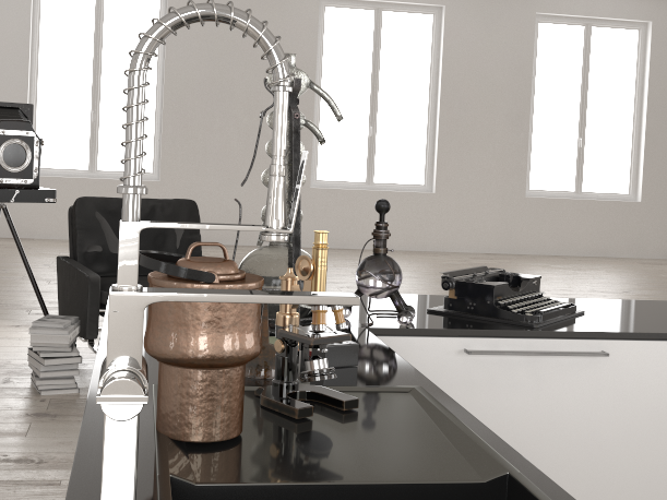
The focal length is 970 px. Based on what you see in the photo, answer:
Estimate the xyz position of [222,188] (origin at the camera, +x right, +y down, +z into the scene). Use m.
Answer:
(-1.51, -0.84, 13.00)

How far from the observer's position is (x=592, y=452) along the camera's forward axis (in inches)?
99.5

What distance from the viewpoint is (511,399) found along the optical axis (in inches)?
97.2

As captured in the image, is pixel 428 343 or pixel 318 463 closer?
pixel 318 463

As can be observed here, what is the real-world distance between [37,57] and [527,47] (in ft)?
22.2

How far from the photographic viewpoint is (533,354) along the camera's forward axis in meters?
2.43

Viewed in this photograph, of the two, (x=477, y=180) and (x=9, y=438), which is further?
(x=477, y=180)

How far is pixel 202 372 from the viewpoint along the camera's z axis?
4.51 ft

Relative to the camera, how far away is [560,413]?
2.50 meters

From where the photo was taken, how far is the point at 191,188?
12.9 meters

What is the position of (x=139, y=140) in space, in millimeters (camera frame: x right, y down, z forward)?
(-204, -115, 1002)

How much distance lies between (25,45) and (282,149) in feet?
40.0

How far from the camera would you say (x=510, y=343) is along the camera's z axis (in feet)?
8.04

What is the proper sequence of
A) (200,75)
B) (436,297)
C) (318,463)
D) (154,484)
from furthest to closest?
(200,75) → (436,297) → (318,463) → (154,484)

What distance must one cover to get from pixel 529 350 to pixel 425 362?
274mm

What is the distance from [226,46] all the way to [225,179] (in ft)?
5.89

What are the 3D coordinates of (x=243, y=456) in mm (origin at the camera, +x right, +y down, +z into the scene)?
(-125, 286, 1359)

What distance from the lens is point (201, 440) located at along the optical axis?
1385 mm

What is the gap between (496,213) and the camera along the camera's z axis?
13.8 metres

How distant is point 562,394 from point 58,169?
36.5 ft

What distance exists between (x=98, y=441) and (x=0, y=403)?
3.67 metres

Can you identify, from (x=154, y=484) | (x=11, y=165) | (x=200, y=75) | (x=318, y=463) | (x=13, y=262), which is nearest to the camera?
(x=154, y=484)

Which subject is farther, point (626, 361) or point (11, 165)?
point (11, 165)
